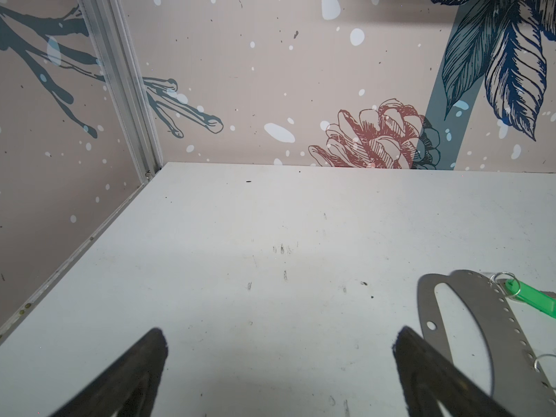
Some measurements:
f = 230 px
Please report the distance between the lens and the surface at (138, 26). approximately 37.9 centimetres
Distance of the surface at (478, 75) from the lens? approximately 40.8 centimetres
How far back from the lens is the surface at (182, 218)? approximately 33.1 centimetres
Depth ordering question: the surface at (194, 393) in front of the surface at (484, 313) relative to the camera? (Y/N) Y
Depth reading at the surface at (522, 179)? approximately 42.9 centimetres
If I'm looking through this camera, how far away is the surface at (346, 105)? approximately 43.9 centimetres
